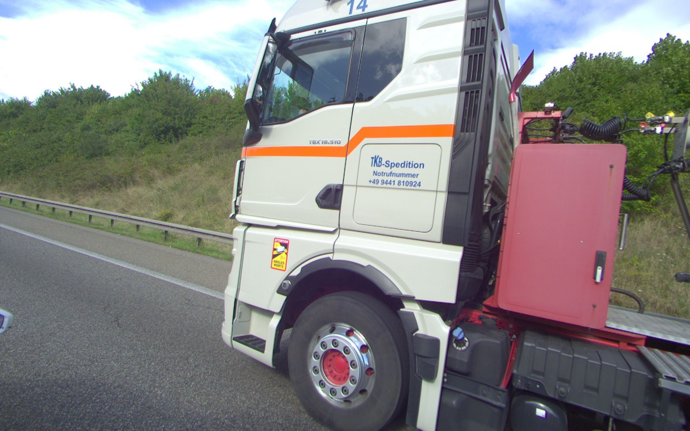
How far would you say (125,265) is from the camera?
308 inches

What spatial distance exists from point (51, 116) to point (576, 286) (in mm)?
68292

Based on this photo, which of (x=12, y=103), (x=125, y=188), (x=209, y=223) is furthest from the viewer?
(x=12, y=103)

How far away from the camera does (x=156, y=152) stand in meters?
30.7

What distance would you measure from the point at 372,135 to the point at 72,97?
6427 cm

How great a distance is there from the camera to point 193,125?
3582 centimetres

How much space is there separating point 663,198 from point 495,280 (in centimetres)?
130

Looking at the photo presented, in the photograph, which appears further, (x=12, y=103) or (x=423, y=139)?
(x=12, y=103)

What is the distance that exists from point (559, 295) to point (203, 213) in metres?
18.3

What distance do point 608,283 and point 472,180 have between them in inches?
37.9

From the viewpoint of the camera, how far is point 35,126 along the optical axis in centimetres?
5064

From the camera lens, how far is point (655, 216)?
196 centimetres

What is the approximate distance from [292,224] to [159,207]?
67.1ft

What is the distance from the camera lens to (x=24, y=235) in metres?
10.2

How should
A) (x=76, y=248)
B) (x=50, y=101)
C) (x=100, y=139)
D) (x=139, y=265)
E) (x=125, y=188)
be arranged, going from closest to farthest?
(x=139, y=265), (x=76, y=248), (x=125, y=188), (x=100, y=139), (x=50, y=101)

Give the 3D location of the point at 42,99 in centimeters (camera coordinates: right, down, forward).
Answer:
(-4551, -1817, 5314)

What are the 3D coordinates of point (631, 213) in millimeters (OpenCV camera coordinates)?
(1637, -65, 2035)

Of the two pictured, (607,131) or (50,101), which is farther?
(50,101)

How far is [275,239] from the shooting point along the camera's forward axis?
9.68 feet

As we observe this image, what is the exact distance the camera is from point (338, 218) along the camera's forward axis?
2.66m

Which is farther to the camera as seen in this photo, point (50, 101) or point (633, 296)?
point (50, 101)

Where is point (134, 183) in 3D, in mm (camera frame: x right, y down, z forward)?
(-14865, -2831, 24879)

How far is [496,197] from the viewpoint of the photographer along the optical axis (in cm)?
213
